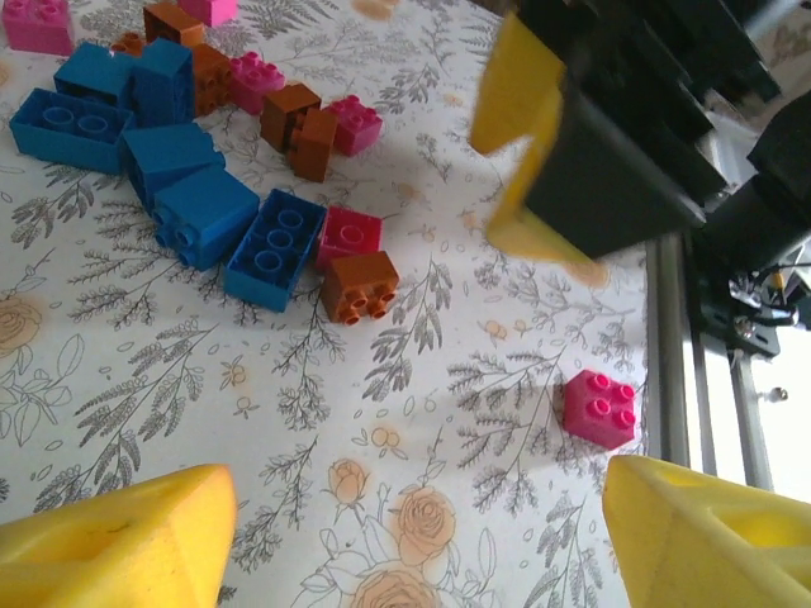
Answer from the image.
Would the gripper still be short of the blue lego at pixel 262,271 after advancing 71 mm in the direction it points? Yep.
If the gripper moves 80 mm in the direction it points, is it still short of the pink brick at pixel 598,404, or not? Yep.
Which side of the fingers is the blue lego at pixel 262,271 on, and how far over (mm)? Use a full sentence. I need to move sideways to line up with the blue lego at pixel 262,271, and the move is 74 mm left.
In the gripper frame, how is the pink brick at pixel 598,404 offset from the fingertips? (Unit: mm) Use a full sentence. In the gripper's frame, the offset from the fingertips to the pink brick at pixel 598,404 is 98 mm right, 90 mm down and 143 mm forward.
